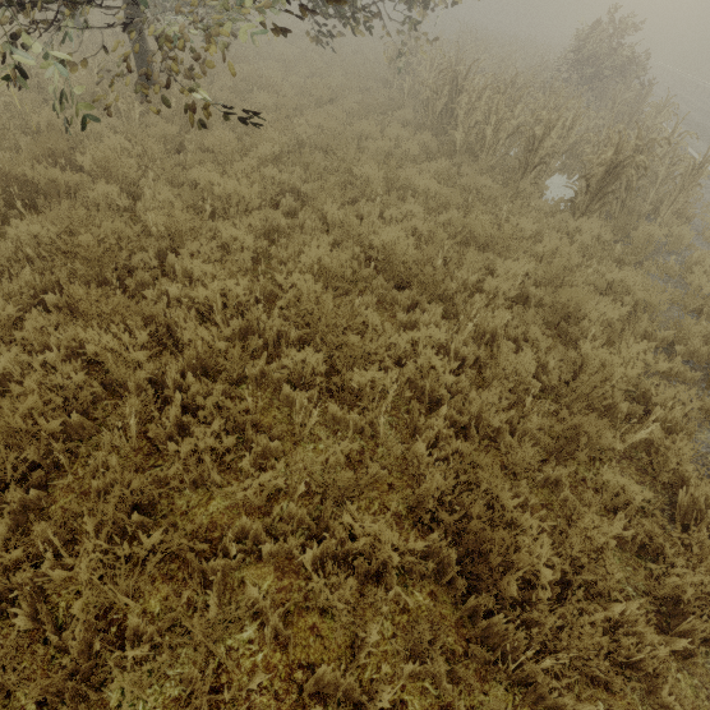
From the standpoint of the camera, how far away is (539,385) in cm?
446

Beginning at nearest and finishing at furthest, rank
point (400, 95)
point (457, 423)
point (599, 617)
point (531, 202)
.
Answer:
point (599, 617) → point (457, 423) → point (531, 202) → point (400, 95)

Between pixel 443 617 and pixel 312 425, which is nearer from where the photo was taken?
pixel 443 617

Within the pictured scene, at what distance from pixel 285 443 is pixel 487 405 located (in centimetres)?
219

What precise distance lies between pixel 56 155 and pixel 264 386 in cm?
543

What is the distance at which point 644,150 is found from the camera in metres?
7.89

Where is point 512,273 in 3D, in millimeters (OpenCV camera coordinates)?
(2245, -1158, 5839)

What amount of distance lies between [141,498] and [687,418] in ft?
17.7

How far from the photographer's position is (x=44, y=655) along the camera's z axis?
241 centimetres

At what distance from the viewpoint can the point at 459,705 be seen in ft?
8.43

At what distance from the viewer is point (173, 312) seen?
4205 mm

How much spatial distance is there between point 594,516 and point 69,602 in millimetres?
3795

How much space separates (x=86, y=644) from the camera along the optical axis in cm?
231

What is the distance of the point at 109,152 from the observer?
237 inches

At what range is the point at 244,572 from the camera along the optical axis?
291 centimetres

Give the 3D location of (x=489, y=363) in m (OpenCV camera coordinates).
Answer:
(1.48, 0.09, 4.51)

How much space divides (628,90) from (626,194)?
9.04m

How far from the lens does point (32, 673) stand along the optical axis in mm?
2346

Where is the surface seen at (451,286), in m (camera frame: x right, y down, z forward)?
(1.33, -0.94, 5.64)

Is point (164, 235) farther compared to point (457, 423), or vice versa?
point (164, 235)

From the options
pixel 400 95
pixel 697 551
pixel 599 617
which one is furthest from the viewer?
pixel 400 95

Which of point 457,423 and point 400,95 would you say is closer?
point 457,423

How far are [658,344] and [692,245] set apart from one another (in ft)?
14.0
